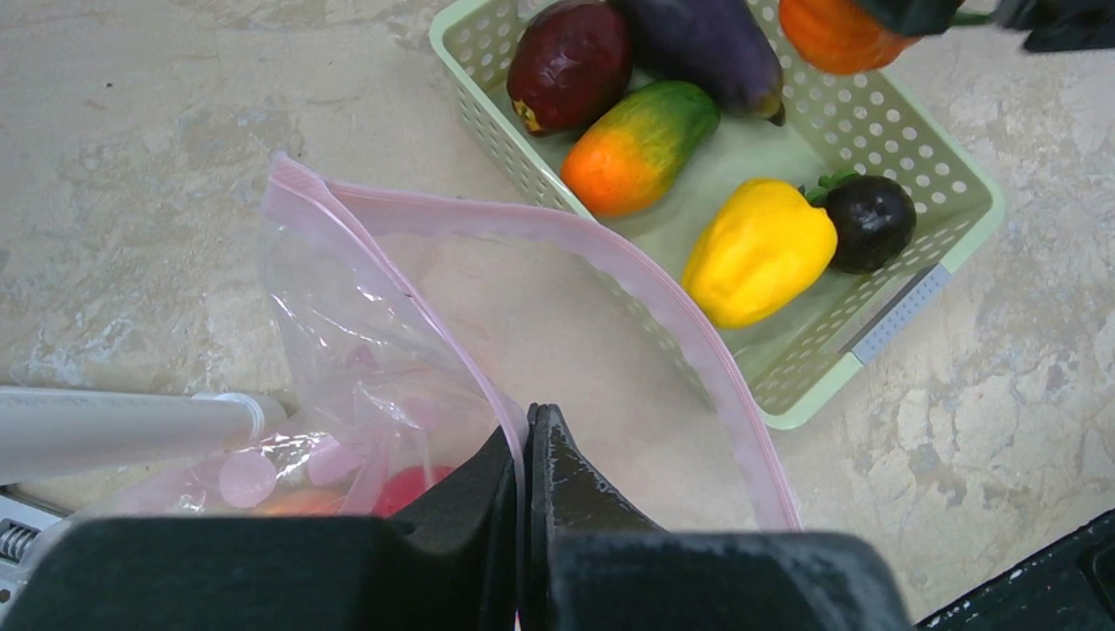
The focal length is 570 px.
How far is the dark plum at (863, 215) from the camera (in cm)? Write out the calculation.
Real size ≈ 6.3 cm
Edges: (847, 172), (883, 265)
Apparent size = √((883 − 847)² + (265 − 172)²) = 100 px
Distance from the camera = focal length × real size ÷ apparent size = 570 × 6.3 ÷ 100 = 35.9 cm
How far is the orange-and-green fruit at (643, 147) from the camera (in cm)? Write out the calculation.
Real size ≈ 5.8 cm
Edges: (608, 112), (675, 179)
Apparent size = √((675 − 608)² + (179 − 112)²) = 95 px
Distance from the camera = focal length × real size ÷ apparent size = 570 × 5.8 ÷ 95 = 34.8 cm
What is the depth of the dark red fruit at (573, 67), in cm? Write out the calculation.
Real size ≈ 7.5 cm
Edges: (509, 67), (631, 67)
Apparent size = 631 − 509 = 122 px
Distance from the camera = focal length × real size ÷ apparent size = 570 × 7.5 ÷ 122 = 35.0 cm
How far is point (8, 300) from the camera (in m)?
0.330
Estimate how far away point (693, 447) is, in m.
0.366
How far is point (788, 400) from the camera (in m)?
0.300
